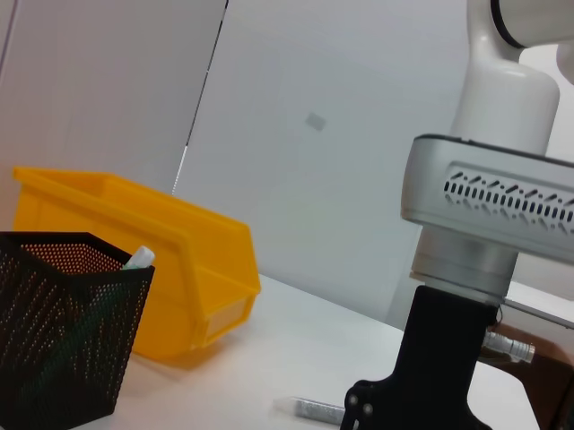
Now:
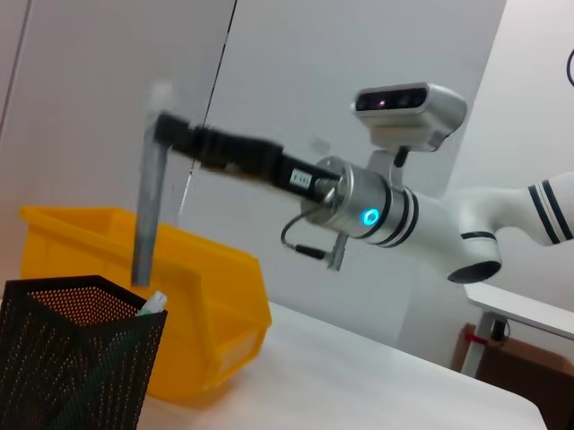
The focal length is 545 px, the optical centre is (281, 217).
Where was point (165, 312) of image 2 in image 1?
[152, 268]
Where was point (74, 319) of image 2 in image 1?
[64, 274]
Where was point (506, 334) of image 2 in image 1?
[498, 319]
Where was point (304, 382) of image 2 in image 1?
[291, 350]
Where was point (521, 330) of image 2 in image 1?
[515, 316]
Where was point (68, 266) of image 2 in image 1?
[60, 226]
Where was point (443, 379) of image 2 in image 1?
hidden
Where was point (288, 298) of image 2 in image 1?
[280, 272]
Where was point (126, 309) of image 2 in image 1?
[111, 264]
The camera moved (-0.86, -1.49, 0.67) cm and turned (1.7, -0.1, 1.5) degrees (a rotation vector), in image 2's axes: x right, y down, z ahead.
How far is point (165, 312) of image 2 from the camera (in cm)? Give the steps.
Match in image 1: (152, 268)
Lens distortion: small
Corrected for the turn = (152, 268) rotated by (-1.7, 0.1, -1.5) degrees = (154, 288)
Parallax in y = 288 - 312 = -24 px
Pixels from centre = 288 - 217 = 71 px
Depth = (focal length × move down - pixels from centre × move ahead) / parallax = (545 × (-1.49) - 71 × 0.67) / (-24) = (-812.05 - 47.57) / (-24) = -859.62 / (-24) = 35.8 cm
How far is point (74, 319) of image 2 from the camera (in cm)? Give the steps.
Match in image 1: (64, 274)
Lens distortion: small
Corrected for the turn = (64, 274) rotated by (-1.7, 0.1, -1.5) degrees = (66, 296)
Parallax in y = 296 - 319 = -23 px
Pixels from centre = 296 - 217 = 79 px
Depth = (focal length × move down - pixels from centre × move ahead) / parallax = (545 × (-1.49) - 79 × 0.67) / (-23) = (-812.05 - 52.93) / (-23) = -864.98 / (-23) = 37.6 cm
